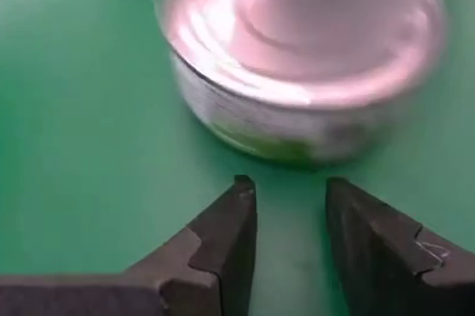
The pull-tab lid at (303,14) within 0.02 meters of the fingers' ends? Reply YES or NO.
NO

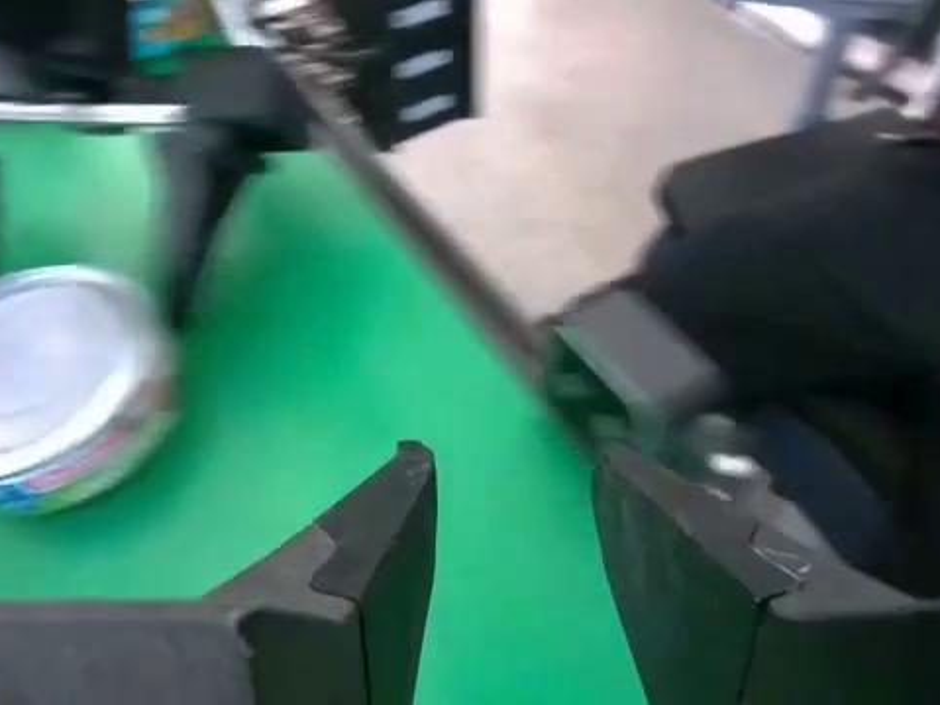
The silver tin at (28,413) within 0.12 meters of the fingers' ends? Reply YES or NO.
NO

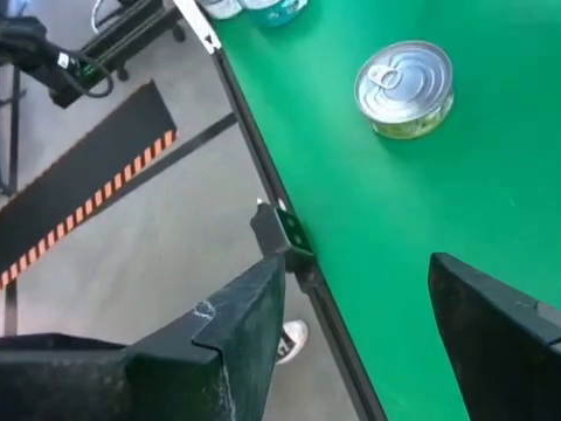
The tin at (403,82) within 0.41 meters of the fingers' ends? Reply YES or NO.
YES

